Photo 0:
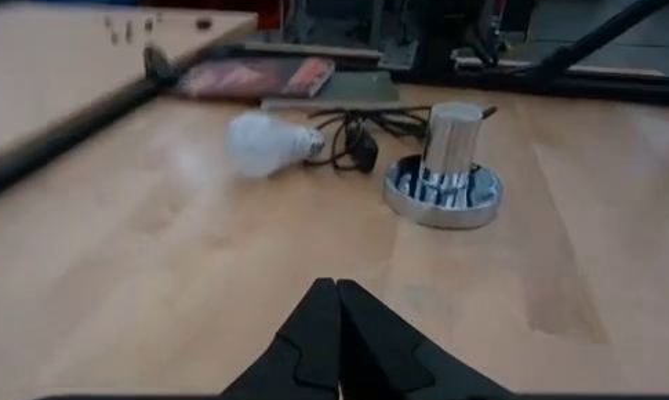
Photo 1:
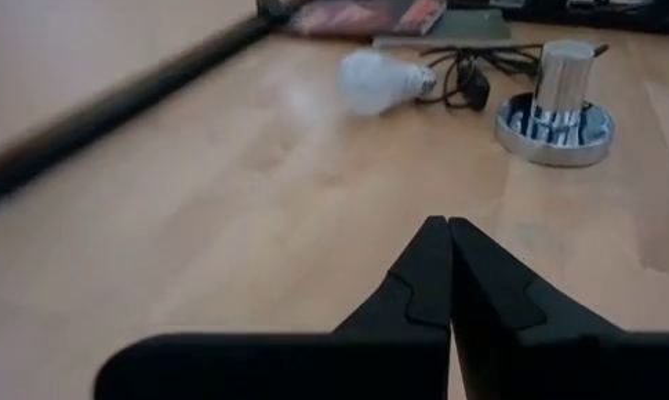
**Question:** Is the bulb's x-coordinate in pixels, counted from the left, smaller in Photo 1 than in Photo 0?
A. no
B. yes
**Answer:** A.

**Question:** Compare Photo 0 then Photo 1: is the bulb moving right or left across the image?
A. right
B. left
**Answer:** A.

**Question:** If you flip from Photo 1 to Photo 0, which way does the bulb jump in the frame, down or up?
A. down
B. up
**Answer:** A.

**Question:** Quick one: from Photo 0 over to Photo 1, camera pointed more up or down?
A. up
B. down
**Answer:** B.

